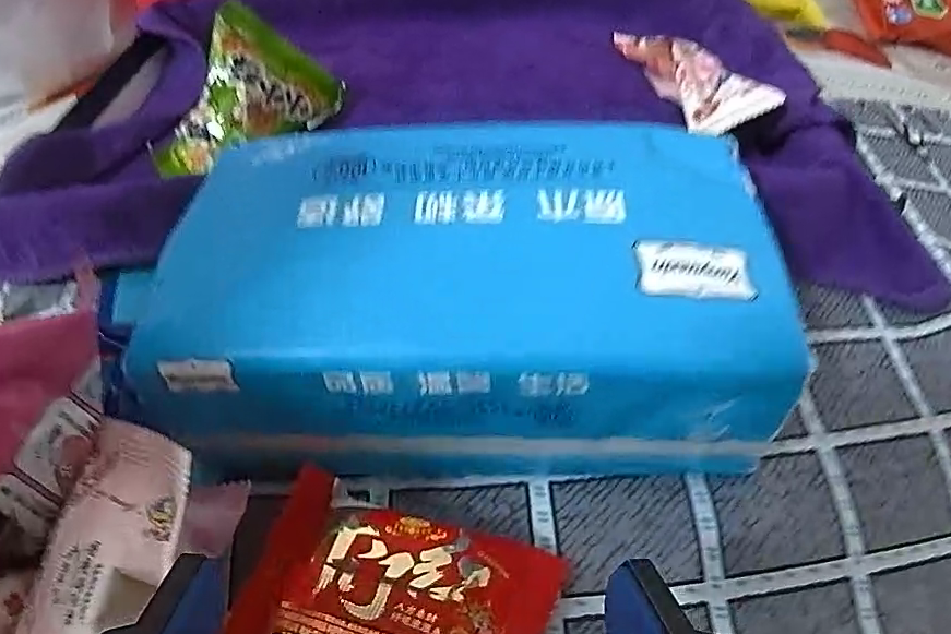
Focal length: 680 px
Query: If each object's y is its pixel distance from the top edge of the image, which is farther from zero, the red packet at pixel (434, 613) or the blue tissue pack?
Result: the red packet
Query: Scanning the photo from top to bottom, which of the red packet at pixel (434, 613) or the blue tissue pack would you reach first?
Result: the blue tissue pack
